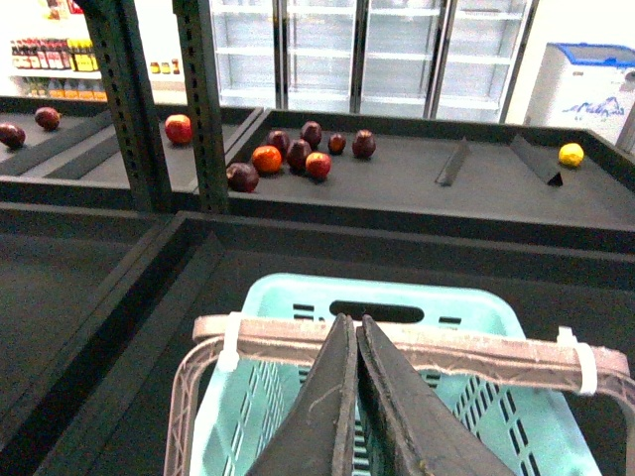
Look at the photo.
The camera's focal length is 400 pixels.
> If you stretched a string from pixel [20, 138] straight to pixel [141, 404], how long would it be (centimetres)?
about 123.7 cm
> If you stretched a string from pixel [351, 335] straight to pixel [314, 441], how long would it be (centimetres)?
about 3.0 cm
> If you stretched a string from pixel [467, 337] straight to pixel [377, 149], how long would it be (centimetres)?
about 123.2 cm
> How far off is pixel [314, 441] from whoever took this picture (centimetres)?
about 6.1 cm
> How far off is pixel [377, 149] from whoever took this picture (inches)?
about 54.9 in
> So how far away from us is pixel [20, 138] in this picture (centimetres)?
about 132.0 cm
